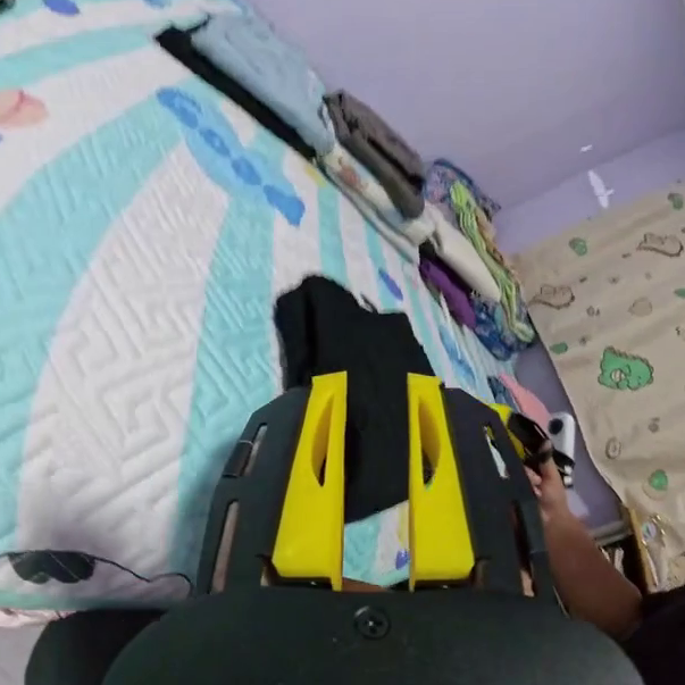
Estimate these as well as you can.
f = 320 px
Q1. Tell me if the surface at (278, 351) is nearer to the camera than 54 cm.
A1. yes

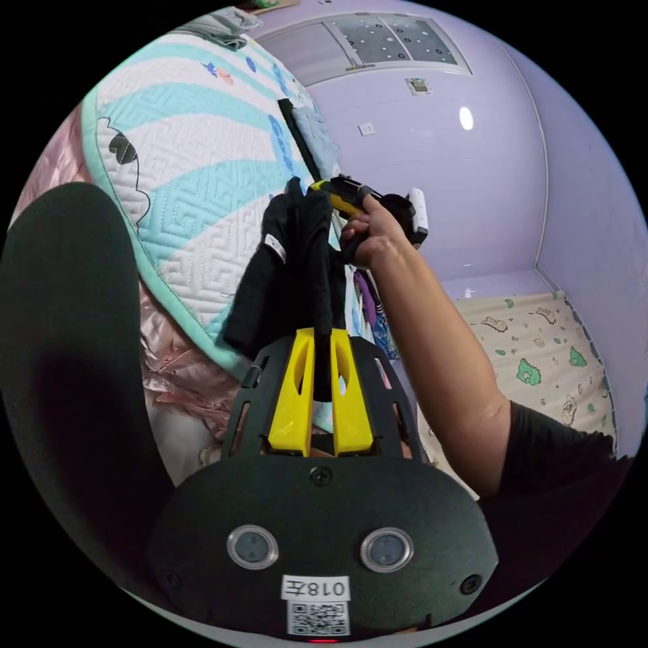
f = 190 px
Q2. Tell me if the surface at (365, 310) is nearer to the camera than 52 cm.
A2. no

